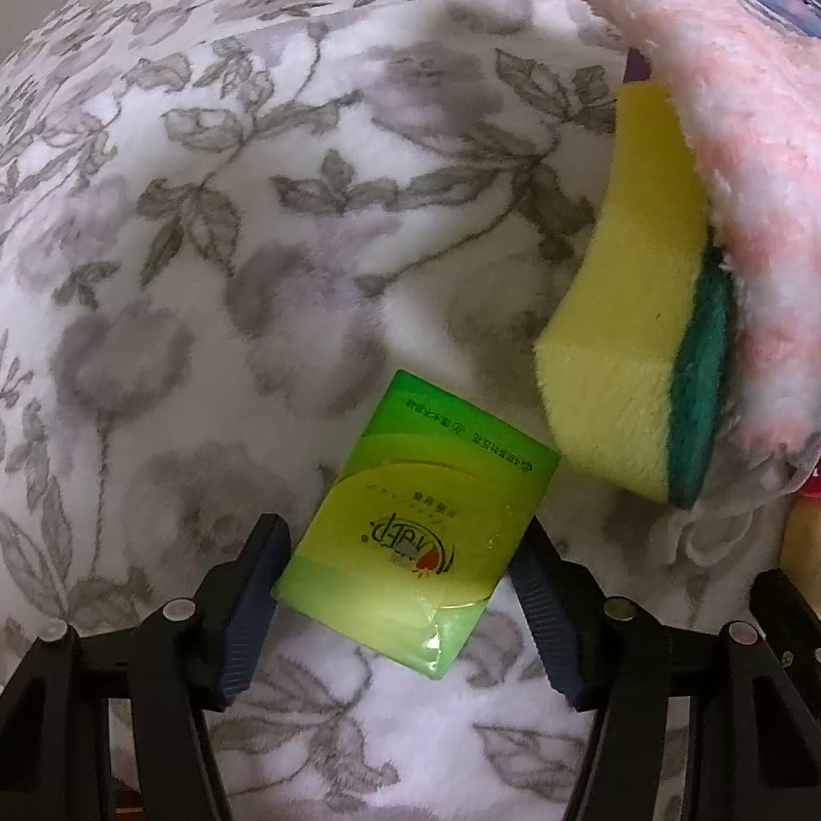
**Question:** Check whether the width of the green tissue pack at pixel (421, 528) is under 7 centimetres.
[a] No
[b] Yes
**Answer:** b

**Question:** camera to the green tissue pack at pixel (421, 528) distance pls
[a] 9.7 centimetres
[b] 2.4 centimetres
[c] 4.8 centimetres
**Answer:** a

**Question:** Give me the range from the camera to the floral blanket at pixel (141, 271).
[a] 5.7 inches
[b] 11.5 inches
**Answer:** a

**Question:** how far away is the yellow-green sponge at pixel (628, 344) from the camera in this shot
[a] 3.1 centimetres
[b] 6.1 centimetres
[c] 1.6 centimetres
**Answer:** b

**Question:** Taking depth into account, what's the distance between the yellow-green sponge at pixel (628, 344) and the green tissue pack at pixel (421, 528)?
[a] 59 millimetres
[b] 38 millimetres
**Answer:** a

